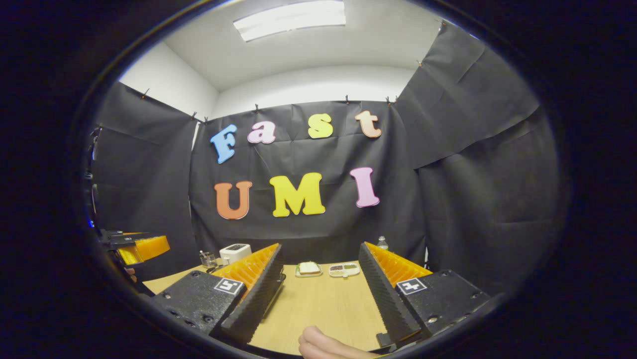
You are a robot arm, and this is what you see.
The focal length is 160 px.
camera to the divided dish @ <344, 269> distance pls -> The divided dish @ <344, 269> appears at a camera distance of 75.1 cm.
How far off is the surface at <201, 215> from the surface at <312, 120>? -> A straight line from the surface at <312, 120> to the surface at <201, 215> would be 126.2 cm long.
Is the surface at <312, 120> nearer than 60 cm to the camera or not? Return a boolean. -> False
